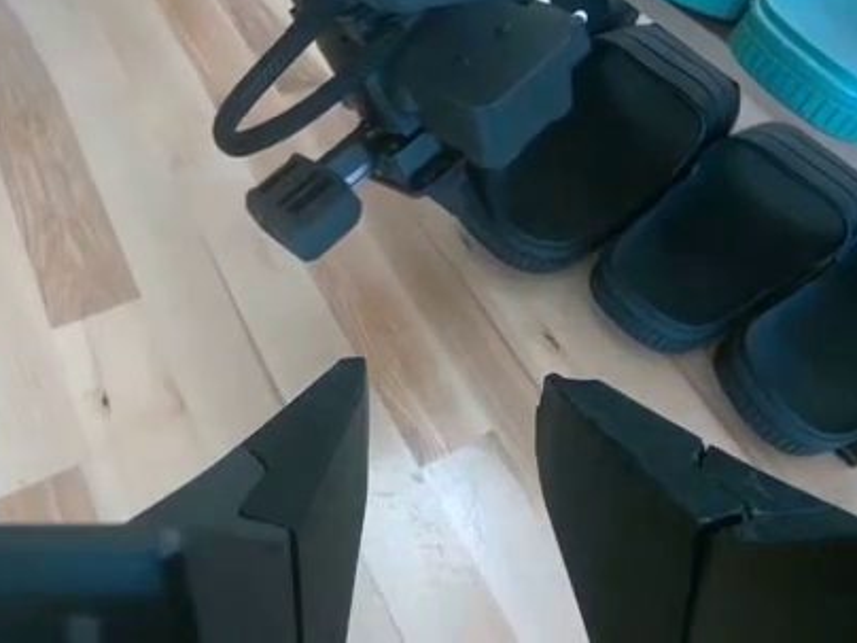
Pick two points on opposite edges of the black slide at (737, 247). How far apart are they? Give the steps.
Real size ≈ 8.4 cm
Edges: (678, 185), (782, 294)
Apparent size = sqrt((782 - 678)^2 + (294 - 185)^2) = 151 px
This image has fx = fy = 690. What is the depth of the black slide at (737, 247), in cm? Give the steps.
Distance from the camera = focal length * real size / apparent size = 690 * 8.4 / 151 = 38.4 cm
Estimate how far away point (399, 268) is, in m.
0.395
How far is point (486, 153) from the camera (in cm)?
24.6
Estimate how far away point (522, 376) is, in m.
0.365
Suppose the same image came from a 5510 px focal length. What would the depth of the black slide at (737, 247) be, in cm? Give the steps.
Distance from the camera = focal length * real size / apparent size = 5510 * 8.4 / 151 = 306.5 cm
